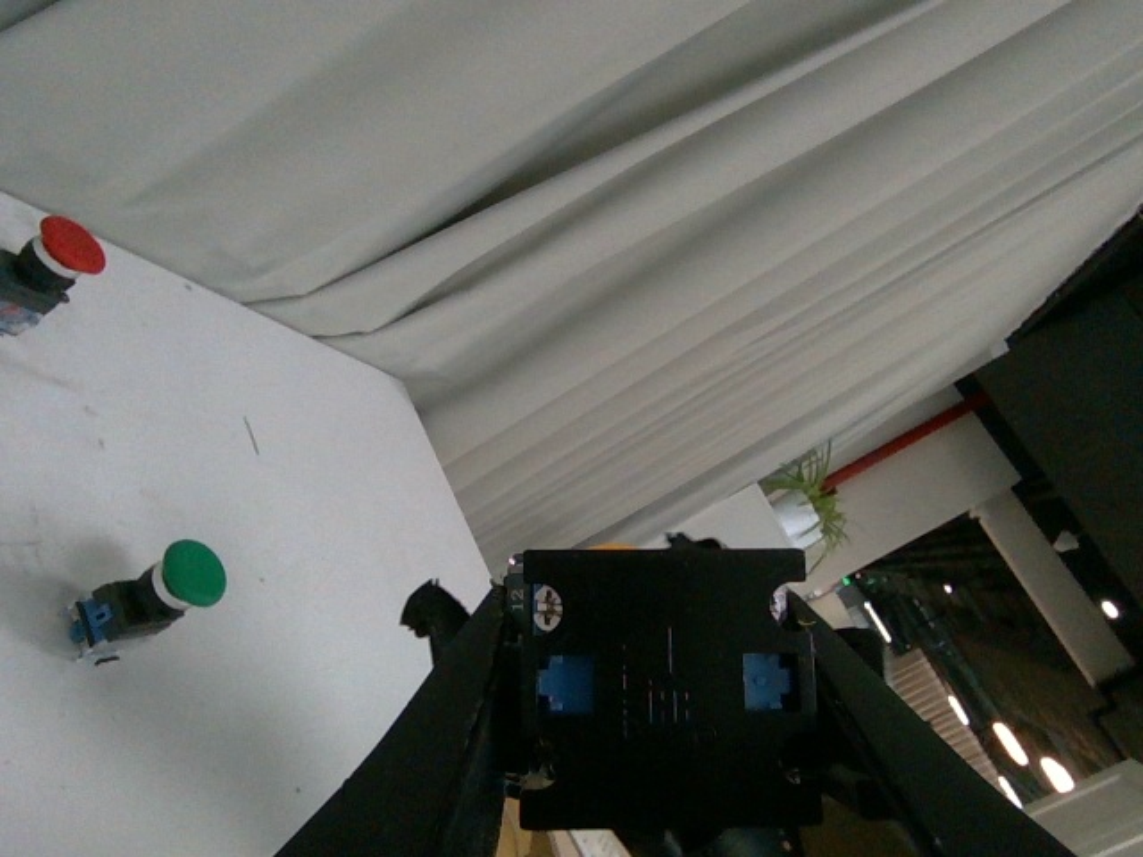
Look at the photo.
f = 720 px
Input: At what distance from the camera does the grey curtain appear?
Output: 91.1 centimeters
